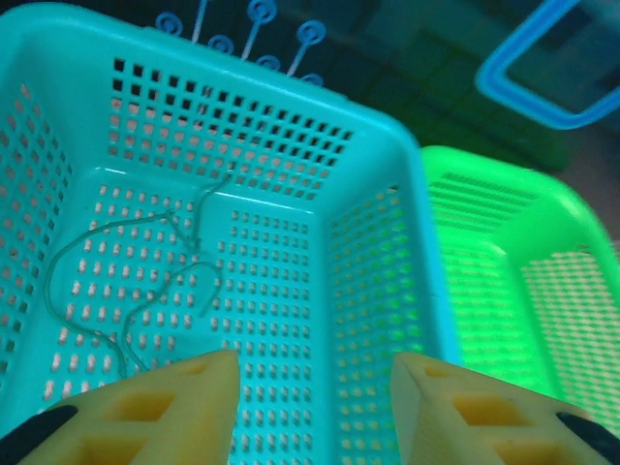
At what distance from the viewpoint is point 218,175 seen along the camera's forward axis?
0.993 ft

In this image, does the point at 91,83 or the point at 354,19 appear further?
the point at 354,19

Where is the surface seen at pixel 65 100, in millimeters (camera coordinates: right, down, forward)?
(-147, -79, 224)

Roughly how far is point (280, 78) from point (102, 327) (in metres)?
0.199

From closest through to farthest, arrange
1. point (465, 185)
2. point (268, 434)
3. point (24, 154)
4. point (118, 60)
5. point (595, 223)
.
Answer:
point (24, 154), point (118, 60), point (268, 434), point (465, 185), point (595, 223)

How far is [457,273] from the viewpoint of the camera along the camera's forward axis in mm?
401

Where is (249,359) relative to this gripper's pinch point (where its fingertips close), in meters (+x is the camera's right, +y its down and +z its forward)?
(-0.044, 0.056, 0.174)

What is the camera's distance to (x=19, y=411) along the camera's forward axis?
0.200 metres

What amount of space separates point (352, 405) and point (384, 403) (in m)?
0.030

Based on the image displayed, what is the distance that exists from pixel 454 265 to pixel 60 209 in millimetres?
360

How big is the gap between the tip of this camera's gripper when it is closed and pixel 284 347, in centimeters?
20.1

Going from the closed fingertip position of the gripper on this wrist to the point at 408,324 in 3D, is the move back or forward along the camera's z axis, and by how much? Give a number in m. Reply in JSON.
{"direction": "forward", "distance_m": 0.147}

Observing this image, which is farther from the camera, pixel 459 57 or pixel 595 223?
pixel 595 223

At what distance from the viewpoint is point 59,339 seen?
223 mm

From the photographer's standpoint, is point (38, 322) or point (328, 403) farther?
point (328, 403)

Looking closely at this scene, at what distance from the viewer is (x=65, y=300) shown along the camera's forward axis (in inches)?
9.12

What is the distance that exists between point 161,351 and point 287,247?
12.6 centimetres

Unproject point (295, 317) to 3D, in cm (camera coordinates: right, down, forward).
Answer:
(-1.1, 6.7, 29.8)

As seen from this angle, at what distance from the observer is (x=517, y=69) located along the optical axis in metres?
0.288

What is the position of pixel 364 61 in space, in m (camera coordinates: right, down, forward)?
(0.042, -0.130, 0.285)

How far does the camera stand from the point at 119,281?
252mm

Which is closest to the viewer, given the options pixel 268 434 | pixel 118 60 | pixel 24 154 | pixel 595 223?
pixel 24 154

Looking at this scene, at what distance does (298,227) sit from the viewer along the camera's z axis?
334 millimetres

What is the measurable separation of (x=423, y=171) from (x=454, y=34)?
0.099 metres

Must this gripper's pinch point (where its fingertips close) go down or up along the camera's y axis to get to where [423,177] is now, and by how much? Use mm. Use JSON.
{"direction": "up", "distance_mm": 74}

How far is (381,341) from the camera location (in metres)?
0.255

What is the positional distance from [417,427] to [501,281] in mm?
407
